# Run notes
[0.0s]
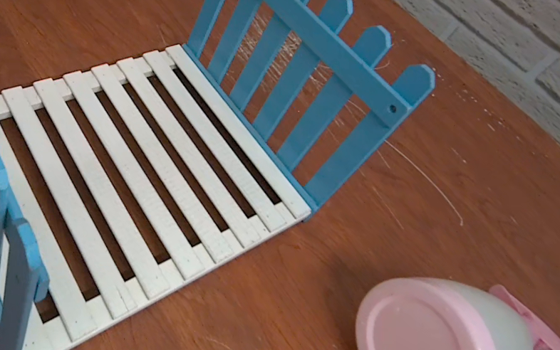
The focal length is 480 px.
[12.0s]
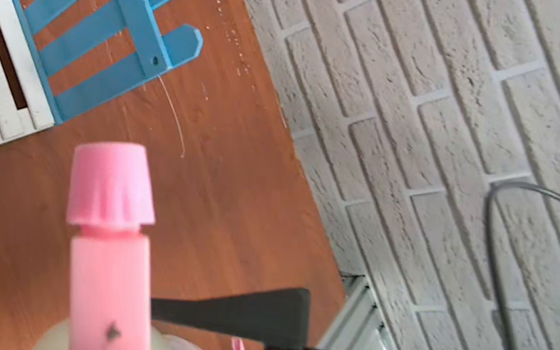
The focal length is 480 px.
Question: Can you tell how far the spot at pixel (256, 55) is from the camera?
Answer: That's 76.4 cm.

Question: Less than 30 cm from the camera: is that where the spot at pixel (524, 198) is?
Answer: no

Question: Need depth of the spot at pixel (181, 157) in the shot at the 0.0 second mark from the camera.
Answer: Roughly 43.3 cm.

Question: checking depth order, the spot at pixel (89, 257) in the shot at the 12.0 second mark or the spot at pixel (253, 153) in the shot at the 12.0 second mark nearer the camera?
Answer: The spot at pixel (89, 257) in the shot at the 12.0 second mark, by the look of it.

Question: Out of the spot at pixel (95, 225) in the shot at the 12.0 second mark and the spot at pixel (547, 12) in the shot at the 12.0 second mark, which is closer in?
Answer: The spot at pixel (95, 225) in the shot at the 12.0 second mark is closest.

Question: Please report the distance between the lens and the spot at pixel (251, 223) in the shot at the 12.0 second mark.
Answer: Around 69.7 cm.

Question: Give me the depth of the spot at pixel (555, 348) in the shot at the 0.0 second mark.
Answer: The depth is 50.7 cm.

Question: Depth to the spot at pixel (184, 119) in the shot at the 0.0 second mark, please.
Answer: Roughly 46.5 cm from the viewpoint.

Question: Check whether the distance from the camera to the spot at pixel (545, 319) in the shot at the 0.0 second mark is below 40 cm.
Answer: no

